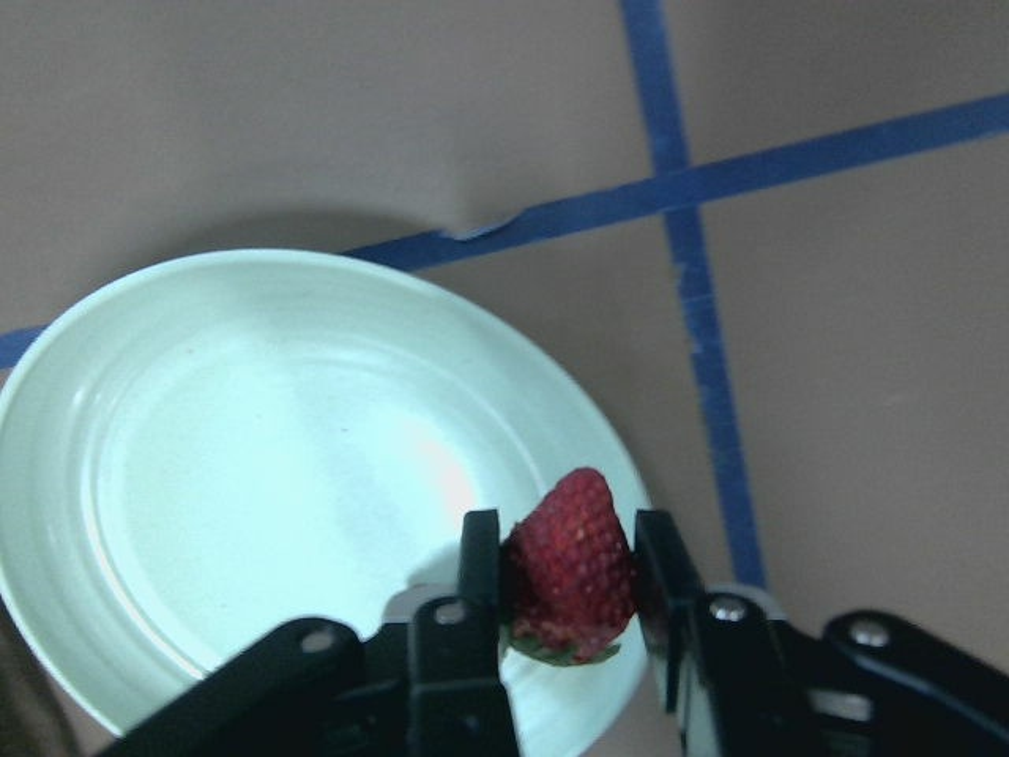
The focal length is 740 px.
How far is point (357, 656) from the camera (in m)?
0.10
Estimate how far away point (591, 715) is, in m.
0.23
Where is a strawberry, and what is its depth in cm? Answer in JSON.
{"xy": [565, 559], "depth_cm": 15.0}
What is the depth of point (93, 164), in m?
0.20
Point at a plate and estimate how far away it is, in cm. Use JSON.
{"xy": [254, 440], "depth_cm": 22.3}
